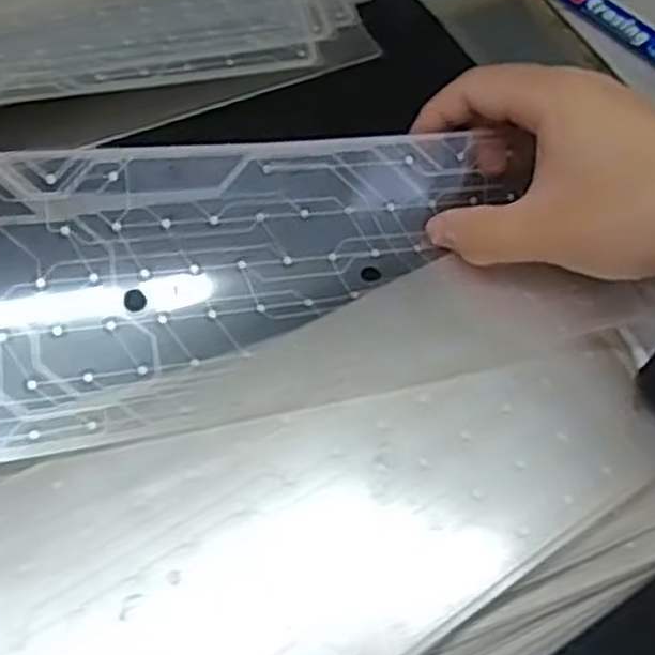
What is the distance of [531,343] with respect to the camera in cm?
32.8

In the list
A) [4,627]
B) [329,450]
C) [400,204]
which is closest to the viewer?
[4,627]

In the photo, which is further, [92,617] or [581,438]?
[581,438]

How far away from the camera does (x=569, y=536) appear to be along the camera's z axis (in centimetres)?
29.9

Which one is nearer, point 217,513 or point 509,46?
point 217,513

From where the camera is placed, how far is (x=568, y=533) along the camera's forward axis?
0.299 meters

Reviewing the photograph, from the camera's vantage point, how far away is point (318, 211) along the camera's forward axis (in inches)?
13.75

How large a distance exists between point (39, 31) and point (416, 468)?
0.244 m

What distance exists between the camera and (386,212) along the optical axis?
35.6cm

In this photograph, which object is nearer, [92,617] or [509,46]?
[92,617]

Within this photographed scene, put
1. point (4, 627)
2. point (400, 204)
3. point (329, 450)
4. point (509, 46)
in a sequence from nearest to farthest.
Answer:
point (4, 627), point (329, 450), point (400, 204), point (509, 46)

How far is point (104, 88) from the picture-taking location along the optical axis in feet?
1.159

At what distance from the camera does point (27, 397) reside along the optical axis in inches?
11.95

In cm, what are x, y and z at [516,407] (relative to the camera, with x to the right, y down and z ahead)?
(6.8, 2.7, 31.4)

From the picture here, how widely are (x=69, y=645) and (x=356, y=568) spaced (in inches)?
3.49

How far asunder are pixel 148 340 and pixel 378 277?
0.308 ft

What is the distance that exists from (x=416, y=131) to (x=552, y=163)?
0.074m

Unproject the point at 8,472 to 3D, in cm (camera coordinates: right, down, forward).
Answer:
(-10.7, 4.7, 29.8)

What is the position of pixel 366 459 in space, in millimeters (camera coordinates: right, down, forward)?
(13, 44, 303)

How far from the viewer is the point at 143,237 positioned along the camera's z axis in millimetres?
328

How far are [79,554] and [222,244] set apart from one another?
121mm

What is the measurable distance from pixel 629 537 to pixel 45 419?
203 millimetres

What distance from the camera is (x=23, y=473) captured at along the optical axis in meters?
0.297
